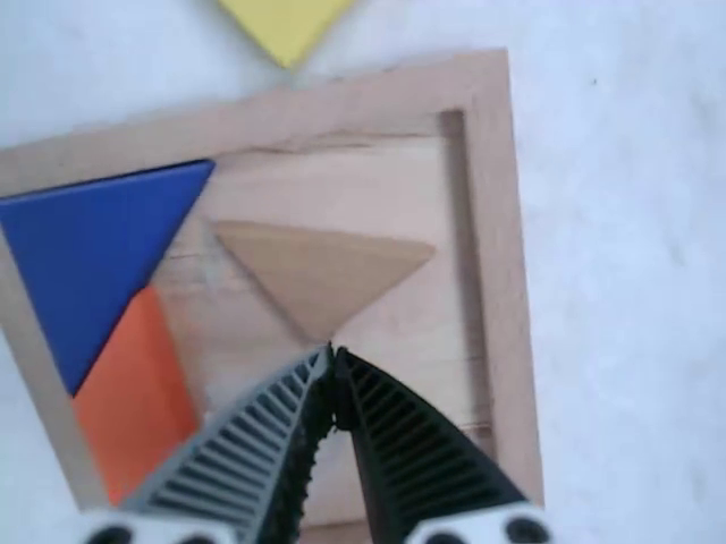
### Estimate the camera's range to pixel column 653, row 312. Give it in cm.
11.9 centimeters

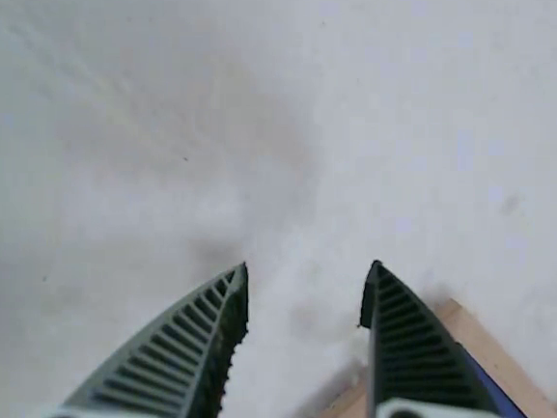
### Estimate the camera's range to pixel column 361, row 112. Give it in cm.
14.6 centimeters

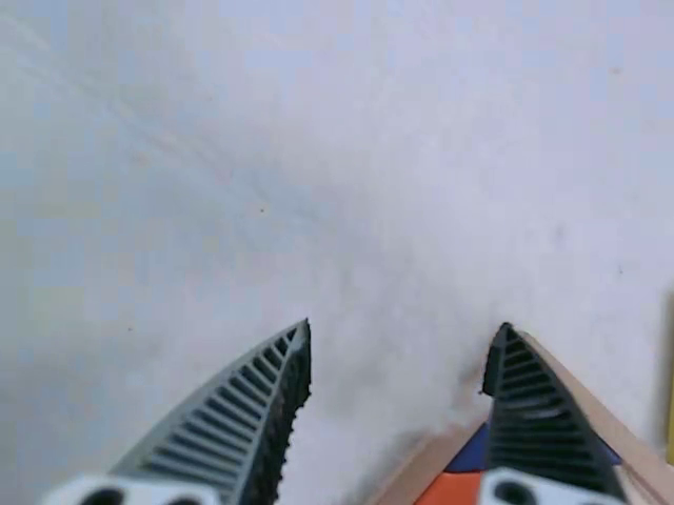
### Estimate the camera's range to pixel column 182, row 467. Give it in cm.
8.3 centimeters

